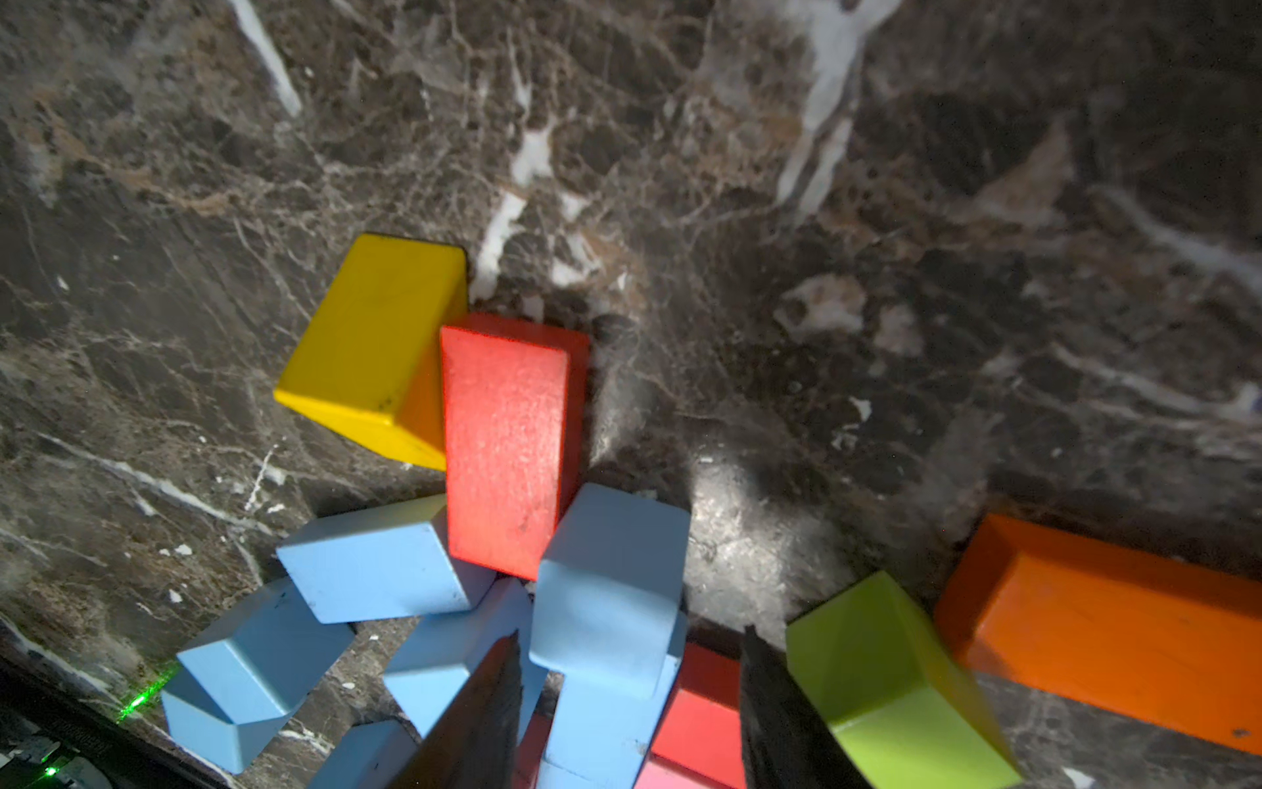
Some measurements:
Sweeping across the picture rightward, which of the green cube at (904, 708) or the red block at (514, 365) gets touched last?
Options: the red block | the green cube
the green cube
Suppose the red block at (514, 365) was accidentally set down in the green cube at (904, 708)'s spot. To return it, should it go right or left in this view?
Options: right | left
left
